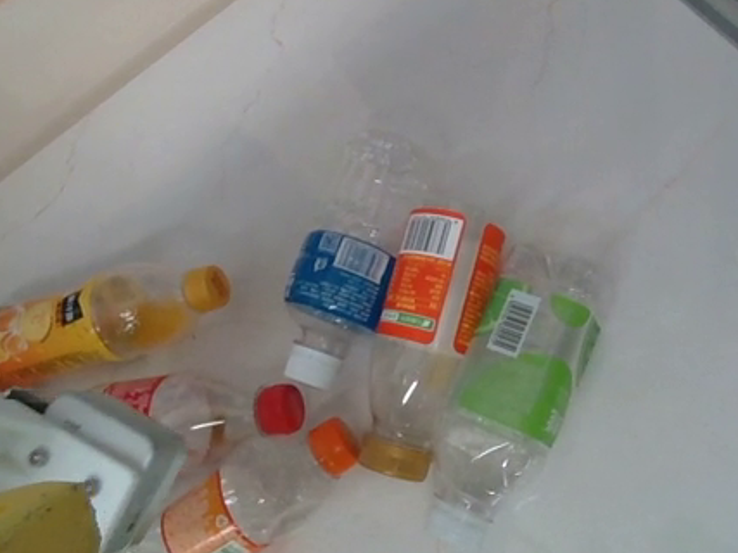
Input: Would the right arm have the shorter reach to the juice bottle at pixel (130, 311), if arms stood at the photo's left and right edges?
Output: No.
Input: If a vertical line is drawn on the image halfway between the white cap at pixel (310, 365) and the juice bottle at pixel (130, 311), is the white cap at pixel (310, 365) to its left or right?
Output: Right.
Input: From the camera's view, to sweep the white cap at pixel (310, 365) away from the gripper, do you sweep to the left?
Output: Yes.
